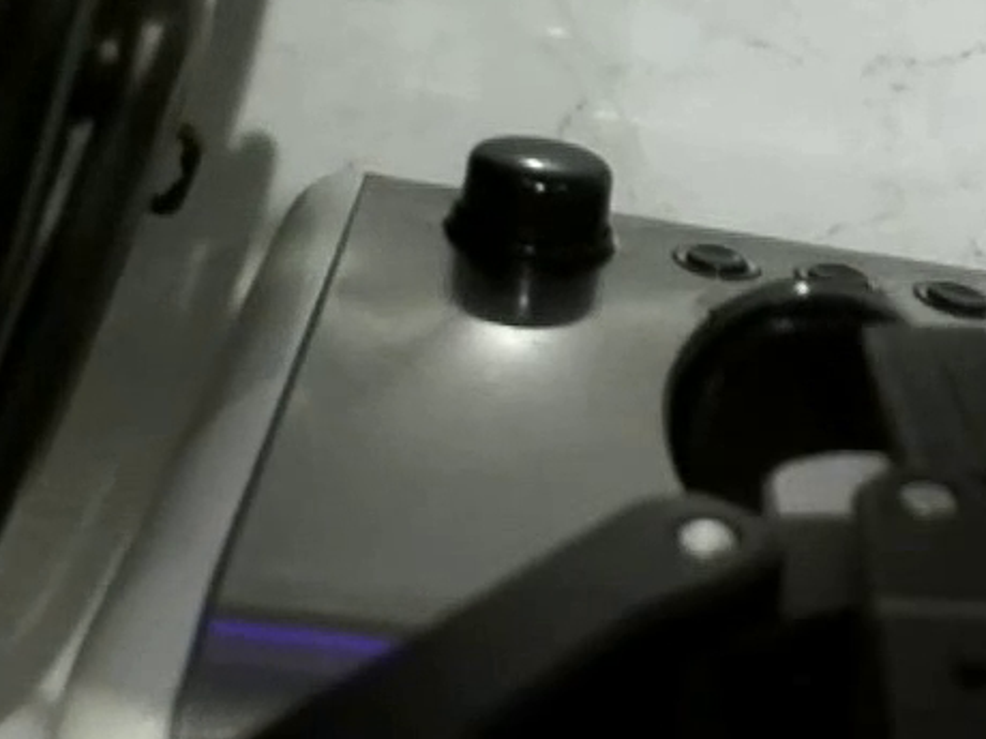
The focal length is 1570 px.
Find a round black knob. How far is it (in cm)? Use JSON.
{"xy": [530, 213], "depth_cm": 26.3}
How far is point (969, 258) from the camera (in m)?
0.33
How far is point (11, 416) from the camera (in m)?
0.18
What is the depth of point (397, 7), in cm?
30.6
